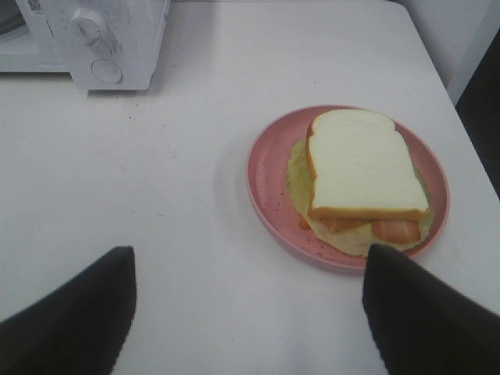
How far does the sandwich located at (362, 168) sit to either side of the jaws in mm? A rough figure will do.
right by 117 millimeters
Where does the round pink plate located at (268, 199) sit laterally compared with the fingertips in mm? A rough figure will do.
right by 26 millimeters
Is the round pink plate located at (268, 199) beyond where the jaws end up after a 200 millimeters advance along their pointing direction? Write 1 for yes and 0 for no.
1
